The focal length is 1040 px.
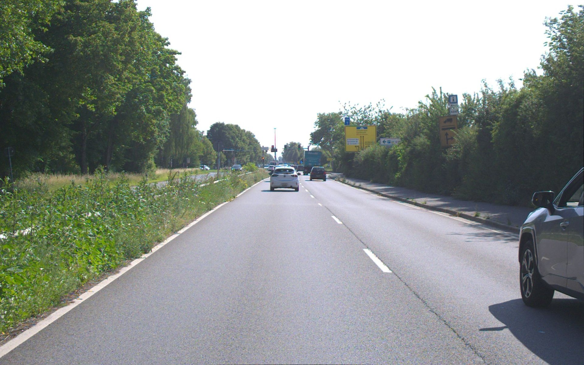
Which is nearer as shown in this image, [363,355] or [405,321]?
[363,355]

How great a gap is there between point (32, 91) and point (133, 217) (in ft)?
128

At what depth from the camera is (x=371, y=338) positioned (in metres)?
9.19

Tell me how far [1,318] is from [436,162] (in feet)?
160

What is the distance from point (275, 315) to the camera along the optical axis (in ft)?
34.0

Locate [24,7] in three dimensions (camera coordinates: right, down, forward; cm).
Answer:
(-1188, -762, 4661)

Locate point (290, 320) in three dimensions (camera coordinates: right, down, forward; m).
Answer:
(0.00, 1.38, 10.22)

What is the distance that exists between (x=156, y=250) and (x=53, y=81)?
4223 cm

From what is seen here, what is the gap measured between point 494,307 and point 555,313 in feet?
3.53

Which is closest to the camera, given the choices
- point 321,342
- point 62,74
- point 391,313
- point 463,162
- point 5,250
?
point 321,342

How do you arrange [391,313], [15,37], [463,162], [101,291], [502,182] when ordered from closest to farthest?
[391,313] → [101,291] → [502,182] → [15,37] → [463,162]

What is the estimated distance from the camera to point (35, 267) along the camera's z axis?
10361 mm

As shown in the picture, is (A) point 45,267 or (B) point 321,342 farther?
(A) point 45,267

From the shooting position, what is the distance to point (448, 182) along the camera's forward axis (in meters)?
52.5

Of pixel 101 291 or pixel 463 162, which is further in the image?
pixel 463 162

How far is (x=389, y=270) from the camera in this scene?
1479 cm

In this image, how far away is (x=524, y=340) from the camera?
9.21 meters

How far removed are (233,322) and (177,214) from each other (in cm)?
1320

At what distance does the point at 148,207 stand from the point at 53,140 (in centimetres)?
4173

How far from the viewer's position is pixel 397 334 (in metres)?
9.42

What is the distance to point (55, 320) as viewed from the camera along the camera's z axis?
32.8ft

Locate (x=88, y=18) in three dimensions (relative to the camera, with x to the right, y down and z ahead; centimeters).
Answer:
(-1103, -874, 5713)

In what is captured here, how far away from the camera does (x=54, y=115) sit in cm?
5861
